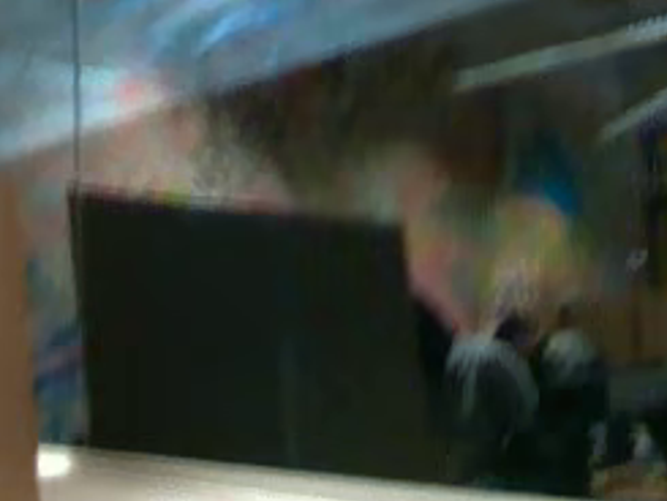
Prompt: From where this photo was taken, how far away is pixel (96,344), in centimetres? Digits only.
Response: 119.7

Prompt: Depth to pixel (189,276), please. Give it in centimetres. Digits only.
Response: 130.8

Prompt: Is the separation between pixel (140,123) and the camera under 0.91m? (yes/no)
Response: No.

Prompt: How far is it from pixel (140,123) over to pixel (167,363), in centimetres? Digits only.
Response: 114.8

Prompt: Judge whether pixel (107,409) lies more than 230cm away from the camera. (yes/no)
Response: No.

